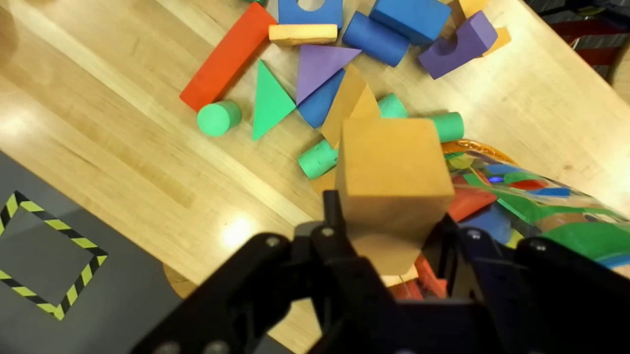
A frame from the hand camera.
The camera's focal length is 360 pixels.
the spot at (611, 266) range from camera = 21 centimeters
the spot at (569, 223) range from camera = 25 centimeters
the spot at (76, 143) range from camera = 51 centimeters
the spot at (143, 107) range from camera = 49 centimeters
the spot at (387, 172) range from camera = 13 centimeters
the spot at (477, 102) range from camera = 48 centimeters
